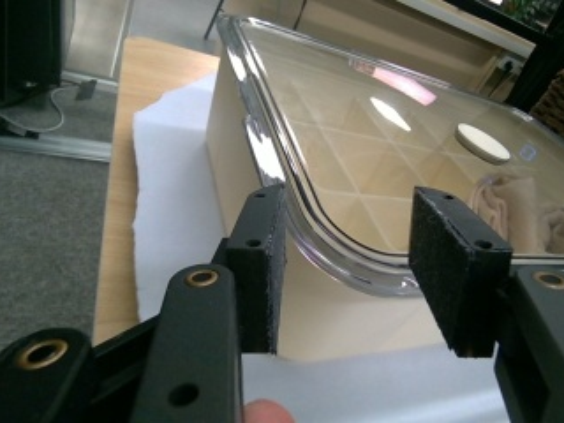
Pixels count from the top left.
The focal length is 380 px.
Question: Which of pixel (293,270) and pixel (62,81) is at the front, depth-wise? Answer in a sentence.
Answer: The closer one is pixel (293,270).

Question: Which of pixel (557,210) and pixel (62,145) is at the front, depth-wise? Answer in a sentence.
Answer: The closer one is pixel (557,210).

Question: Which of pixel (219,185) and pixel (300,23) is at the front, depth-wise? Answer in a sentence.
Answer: The closer one is pixel (219,185).

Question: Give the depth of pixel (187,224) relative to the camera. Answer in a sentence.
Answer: The camera is 20.8 centimetres from pixel (187,224).

